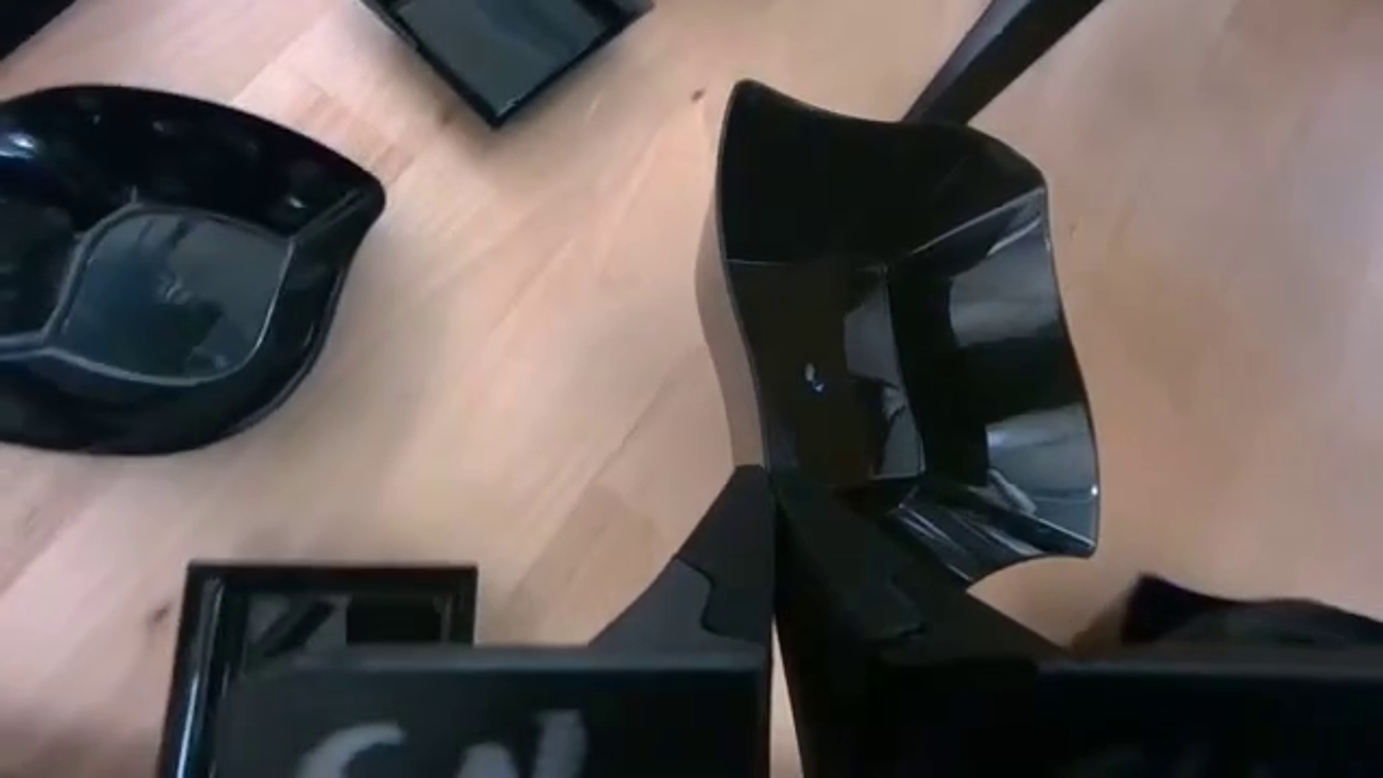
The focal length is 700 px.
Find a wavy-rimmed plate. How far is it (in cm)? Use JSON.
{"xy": [163, 269], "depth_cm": 17.2}
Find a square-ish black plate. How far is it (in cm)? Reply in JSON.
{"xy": [908, 357], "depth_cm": 15.0}
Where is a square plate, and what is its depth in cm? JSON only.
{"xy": [502, 42], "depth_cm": 20.0}
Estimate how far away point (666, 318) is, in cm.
20.3
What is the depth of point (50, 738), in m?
0.151
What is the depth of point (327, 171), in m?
0.169
